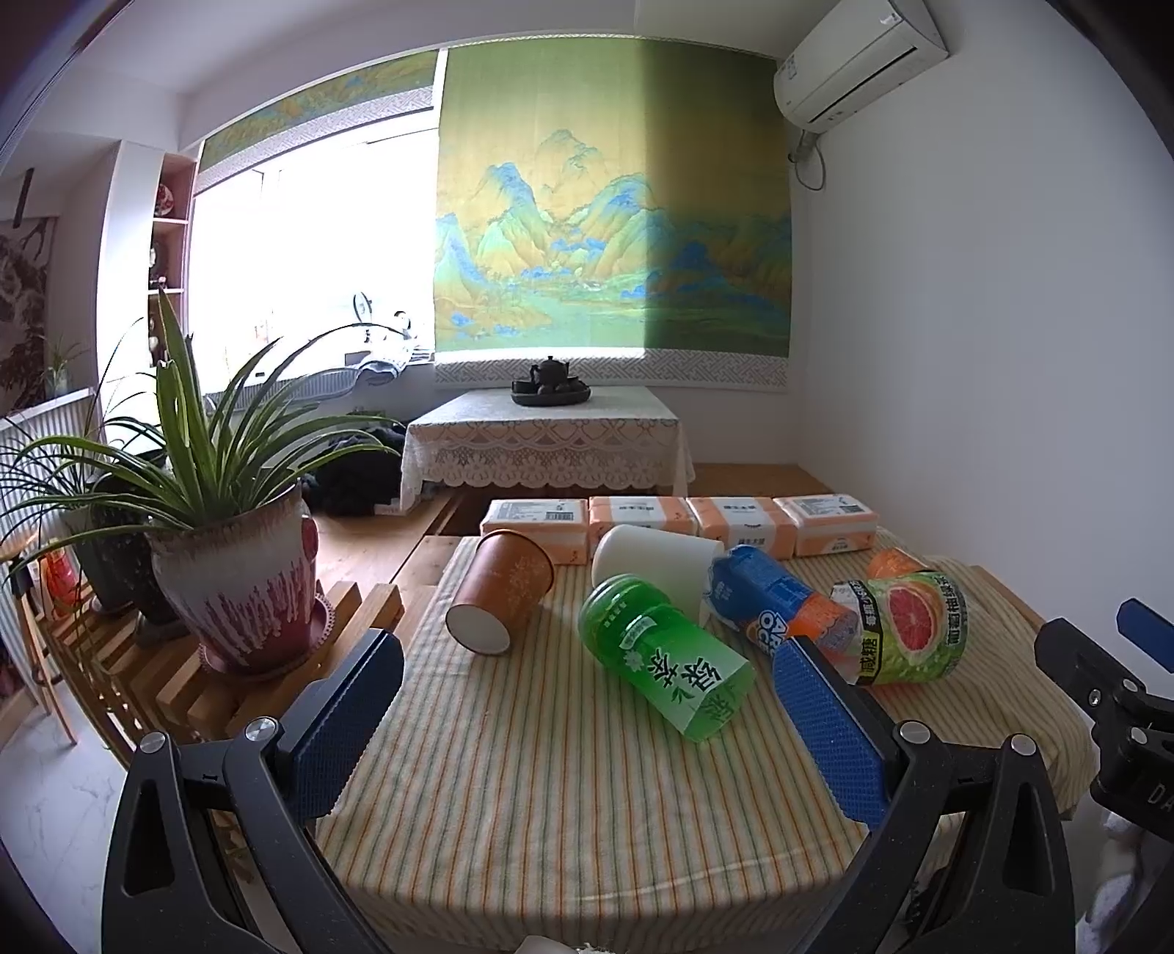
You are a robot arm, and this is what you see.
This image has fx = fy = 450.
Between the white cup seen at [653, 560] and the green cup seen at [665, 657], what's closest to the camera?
Between the white cup seen at [653, 560] and the green cup seen at [665, 657], the one that comes first in depth is the green cup.

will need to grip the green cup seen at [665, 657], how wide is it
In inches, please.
Measured across, the green cup seen at [665, 657] comes to 2.2 inches.

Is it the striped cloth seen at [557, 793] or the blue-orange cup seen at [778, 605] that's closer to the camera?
Weighing the striped cloth seen at [557, 793] against the blue-orange cup seen at [778, 605] for camera distance, the nearer is the striped cloth.

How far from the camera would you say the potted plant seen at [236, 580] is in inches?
From where the picture was taken, the potted plant seen at [236, 580] is about 9.9 inches away.

